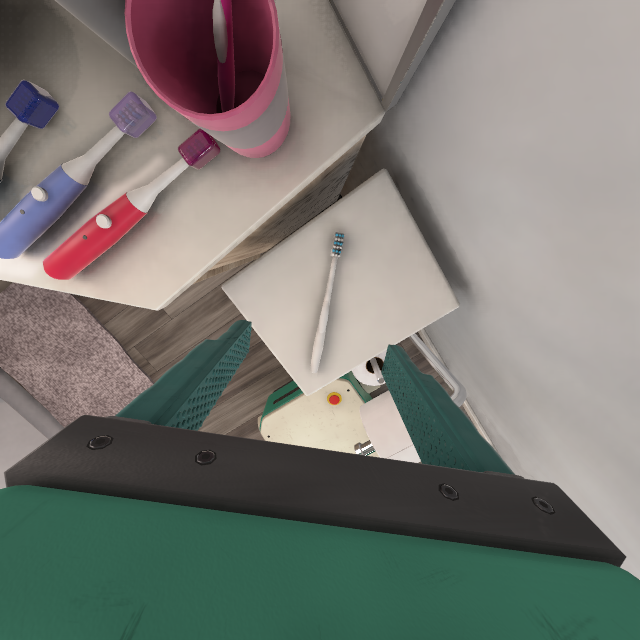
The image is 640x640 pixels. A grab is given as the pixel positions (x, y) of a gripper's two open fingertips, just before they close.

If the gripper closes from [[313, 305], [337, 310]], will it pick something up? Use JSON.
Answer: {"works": true}

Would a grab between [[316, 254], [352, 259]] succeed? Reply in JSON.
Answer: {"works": false, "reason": "off_balance"}

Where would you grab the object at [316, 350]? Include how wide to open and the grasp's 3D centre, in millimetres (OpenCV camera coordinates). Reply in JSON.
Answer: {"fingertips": [[313, 303], [338, 308]], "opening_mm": 31, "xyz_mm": [7, -18, 354]}

